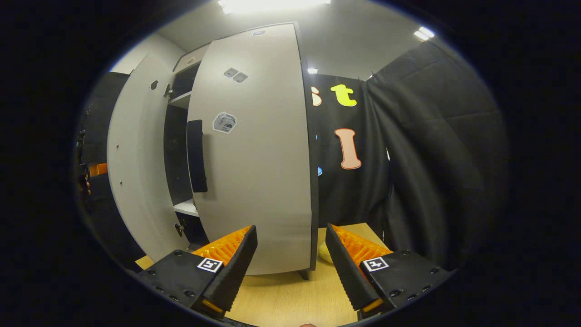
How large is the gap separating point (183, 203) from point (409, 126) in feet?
3.844

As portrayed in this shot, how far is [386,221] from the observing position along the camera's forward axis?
0.812m

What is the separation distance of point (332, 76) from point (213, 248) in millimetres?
1376

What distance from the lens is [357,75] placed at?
38.18 inches

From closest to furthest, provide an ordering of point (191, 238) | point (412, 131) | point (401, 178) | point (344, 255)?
1. point (344, 255)
2. point (191, 238)
3. point (412, 131)
4. point (401, 178)

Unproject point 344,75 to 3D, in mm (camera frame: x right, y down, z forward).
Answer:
(479, -943, 998)

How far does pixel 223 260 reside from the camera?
73 millimetres

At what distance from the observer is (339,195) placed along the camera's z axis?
88.1cm

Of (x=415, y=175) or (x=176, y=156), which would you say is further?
(x=415, y=175)

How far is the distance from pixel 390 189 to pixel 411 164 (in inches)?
10.93

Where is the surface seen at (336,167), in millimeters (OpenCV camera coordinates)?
(283, 2, 880)

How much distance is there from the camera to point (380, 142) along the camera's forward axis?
84.2 centimetres

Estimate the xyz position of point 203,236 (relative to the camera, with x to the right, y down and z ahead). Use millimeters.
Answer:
(-371, 333, 459)

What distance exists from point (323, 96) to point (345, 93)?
186mm

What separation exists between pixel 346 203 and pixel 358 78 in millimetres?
1211

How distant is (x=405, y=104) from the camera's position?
58.5 centimetres

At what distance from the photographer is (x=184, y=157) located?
0.466 m

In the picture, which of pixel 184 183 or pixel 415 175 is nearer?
pixel 184 183

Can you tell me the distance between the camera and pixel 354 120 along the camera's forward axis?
35.36 inches

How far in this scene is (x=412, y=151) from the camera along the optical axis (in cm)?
60.1

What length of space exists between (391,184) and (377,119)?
530 millimetres

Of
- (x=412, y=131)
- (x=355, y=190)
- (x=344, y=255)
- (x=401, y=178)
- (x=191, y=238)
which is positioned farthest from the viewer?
(x=355, y=190)

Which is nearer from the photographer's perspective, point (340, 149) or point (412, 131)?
point (412, 131)
